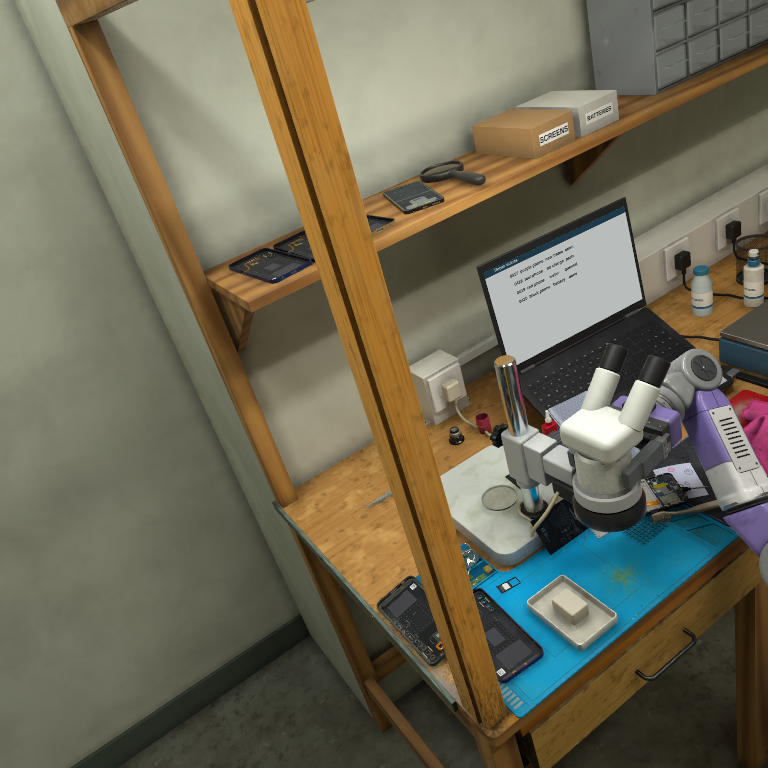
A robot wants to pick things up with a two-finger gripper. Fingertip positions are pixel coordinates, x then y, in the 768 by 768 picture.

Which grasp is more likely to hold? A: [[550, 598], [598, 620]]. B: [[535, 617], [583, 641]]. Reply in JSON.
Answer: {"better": "A", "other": "misses"}

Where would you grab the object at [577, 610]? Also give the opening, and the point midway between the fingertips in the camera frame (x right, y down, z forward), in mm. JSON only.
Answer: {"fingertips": [[548, 596], [593, 630]], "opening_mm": 88, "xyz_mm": [270, 332, 1040]}

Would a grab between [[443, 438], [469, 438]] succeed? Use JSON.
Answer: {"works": true}

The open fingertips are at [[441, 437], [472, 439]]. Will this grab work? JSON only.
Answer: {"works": true}

